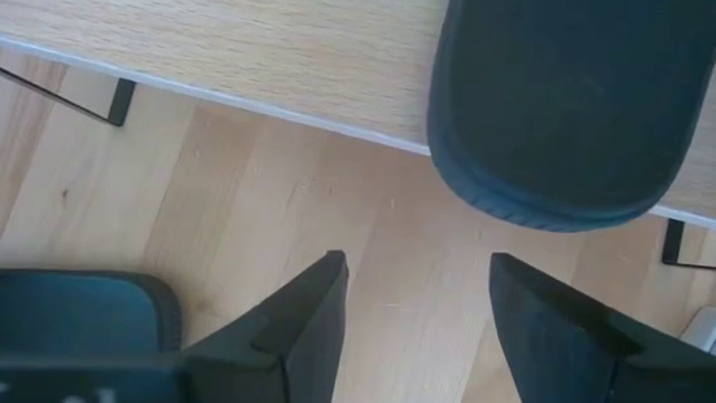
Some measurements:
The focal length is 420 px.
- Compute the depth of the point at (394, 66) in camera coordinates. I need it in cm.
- 14.9 cm.
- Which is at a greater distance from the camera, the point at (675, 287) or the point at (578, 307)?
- The point at (675, 287).
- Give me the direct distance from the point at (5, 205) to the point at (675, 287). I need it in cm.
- 46.6 cm.
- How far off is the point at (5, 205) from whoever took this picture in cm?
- 30.3 cm.
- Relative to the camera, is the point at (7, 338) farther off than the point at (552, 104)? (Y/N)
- Y.
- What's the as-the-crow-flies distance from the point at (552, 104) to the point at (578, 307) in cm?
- 6.3 cm.
